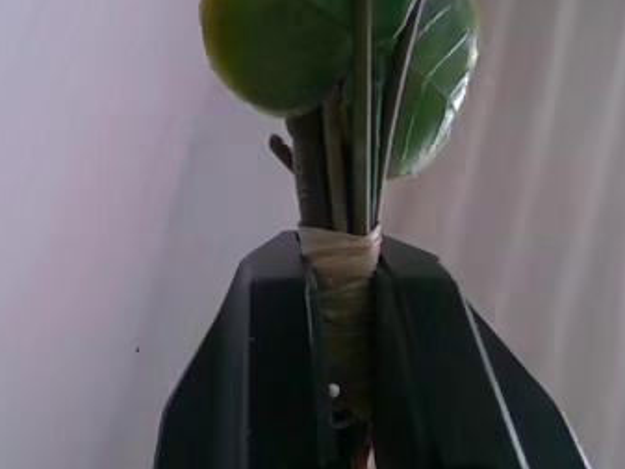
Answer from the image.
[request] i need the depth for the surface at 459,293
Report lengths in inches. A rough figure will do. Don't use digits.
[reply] Three inches.
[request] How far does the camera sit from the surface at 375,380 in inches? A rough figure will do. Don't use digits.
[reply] Three inches.
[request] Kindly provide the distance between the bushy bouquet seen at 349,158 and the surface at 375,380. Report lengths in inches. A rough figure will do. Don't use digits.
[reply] One inch.
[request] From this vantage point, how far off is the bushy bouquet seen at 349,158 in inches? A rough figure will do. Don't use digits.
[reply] Four inches.
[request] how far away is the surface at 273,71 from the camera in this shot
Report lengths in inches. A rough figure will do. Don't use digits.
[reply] Three inches.
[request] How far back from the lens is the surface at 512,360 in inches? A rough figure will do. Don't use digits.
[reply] Three inches.
